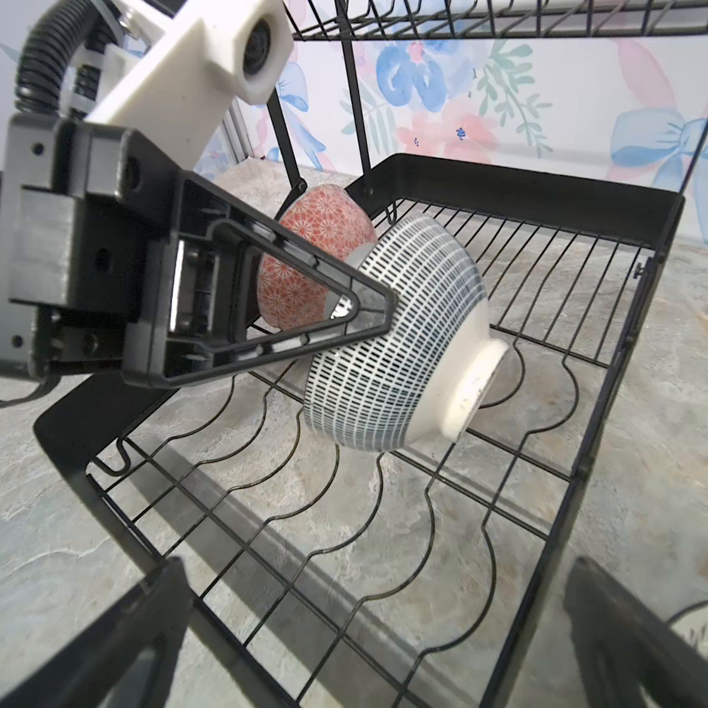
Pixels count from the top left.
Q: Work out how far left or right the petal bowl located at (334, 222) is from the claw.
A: Left: 1.4 inches
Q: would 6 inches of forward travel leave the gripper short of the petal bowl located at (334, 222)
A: Yep
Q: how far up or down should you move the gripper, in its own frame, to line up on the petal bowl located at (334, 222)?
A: Up: 1.6 inches
